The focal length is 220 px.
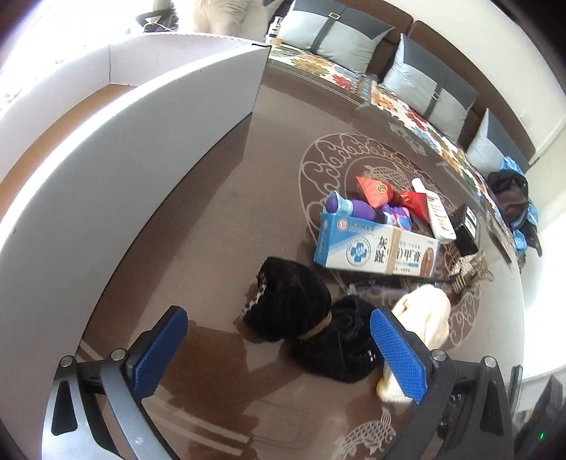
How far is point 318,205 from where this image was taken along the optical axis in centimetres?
21.2

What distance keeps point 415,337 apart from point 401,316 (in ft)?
0.29

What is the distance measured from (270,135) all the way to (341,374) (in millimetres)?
260

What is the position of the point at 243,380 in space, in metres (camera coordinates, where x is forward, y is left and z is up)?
(0.128, 0.023, -0.093)

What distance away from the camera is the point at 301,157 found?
239 mm

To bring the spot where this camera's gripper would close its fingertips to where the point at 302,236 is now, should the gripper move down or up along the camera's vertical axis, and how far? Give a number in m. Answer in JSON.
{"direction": "up", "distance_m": 0.042}

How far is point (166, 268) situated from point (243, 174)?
115 mm

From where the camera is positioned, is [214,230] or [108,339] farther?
[214,230]

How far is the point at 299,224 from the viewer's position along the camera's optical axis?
196 mm

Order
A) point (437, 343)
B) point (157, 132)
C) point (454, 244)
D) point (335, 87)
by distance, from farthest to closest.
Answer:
1. point (335, 87)
2. point (454, 244)
3. point (437, 343)
4. point (157, 132)

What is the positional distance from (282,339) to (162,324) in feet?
0.29

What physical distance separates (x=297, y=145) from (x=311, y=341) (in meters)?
0.22

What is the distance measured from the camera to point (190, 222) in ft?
0.55

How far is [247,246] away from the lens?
6.81 inches

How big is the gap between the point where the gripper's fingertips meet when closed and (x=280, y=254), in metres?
0.06

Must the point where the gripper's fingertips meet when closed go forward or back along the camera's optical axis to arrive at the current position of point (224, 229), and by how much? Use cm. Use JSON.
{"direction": "forward", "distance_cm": 4.3}

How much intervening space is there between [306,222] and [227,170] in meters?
0.09

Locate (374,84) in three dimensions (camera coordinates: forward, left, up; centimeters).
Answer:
(79.6, -49.0, 80.9)

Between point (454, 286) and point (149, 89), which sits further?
point (454, 286)

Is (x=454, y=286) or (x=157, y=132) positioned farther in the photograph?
(x=454, y=286)

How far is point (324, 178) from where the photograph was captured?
234mm

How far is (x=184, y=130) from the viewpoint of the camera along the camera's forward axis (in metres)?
0.14

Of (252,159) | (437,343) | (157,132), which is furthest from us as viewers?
(252,159)

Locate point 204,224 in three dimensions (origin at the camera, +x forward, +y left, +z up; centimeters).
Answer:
(17.1, 5.9, 1.7)

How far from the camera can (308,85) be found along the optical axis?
368 millimetres

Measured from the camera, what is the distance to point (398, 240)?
0.17 meters

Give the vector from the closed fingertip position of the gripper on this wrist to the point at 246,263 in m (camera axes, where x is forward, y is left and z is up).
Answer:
(0.036, 0.023, 0.021)
